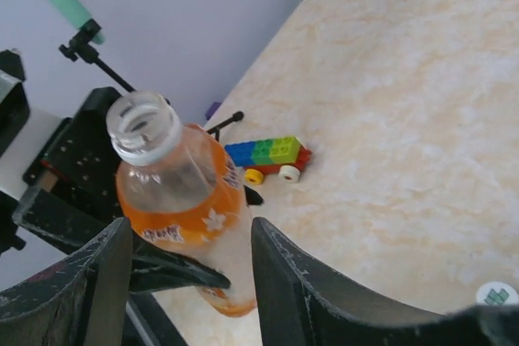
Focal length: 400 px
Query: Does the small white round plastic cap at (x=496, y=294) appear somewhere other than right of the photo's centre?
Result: no
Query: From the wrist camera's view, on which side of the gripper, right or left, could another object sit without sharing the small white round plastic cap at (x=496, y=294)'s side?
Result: left
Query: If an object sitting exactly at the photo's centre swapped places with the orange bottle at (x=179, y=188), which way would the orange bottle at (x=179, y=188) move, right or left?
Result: right
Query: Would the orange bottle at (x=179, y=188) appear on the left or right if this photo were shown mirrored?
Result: right
